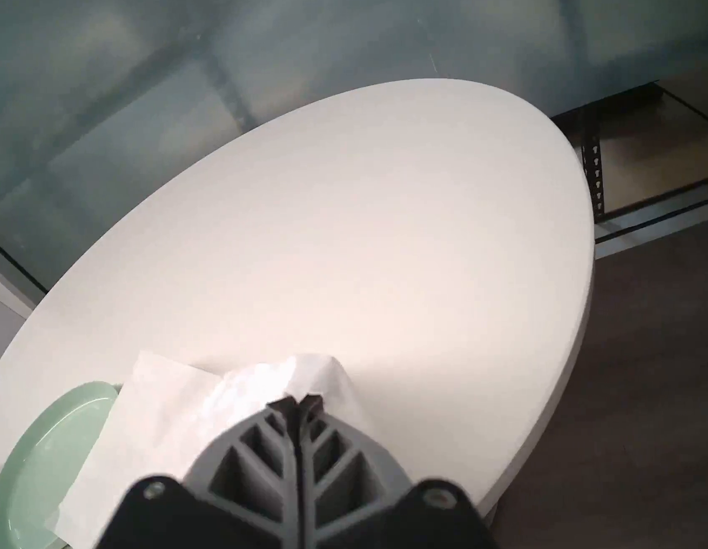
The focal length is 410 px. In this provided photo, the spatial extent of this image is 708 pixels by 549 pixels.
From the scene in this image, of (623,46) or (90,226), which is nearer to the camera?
(623,46)

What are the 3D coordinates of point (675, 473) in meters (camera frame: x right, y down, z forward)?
(0.702, 0.410, 0.780)

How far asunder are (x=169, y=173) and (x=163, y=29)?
364 millimetres

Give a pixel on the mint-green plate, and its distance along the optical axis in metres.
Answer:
[43, 473], 0.335 metres

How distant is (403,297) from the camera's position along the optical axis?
0.333m

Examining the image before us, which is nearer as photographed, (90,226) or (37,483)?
(37,483)

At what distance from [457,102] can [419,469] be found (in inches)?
19.37

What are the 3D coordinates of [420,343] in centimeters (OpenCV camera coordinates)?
(4.8, 4.8, 29.3)

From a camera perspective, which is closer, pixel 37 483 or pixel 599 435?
pixel 37 483

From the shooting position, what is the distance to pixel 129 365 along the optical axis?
424 millimetres

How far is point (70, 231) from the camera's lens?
1.144 meters

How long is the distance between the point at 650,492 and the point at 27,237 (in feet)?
6.005

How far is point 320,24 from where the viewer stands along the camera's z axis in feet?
2.733

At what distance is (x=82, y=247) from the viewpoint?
1.187 m

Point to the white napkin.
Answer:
(183,432)

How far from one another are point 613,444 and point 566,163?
0.805m

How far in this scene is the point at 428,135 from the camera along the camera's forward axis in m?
0.527

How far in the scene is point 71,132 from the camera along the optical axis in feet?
3.107

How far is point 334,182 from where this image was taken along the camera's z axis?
53.9 cm
